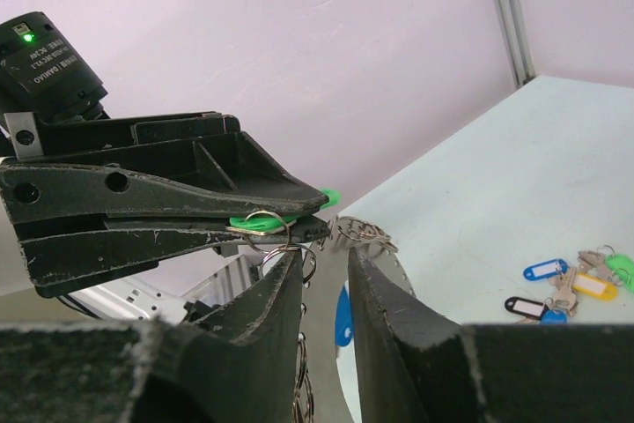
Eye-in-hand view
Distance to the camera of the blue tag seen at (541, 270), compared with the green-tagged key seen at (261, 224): farther.
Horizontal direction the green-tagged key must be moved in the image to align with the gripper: right.
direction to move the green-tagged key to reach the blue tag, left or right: right
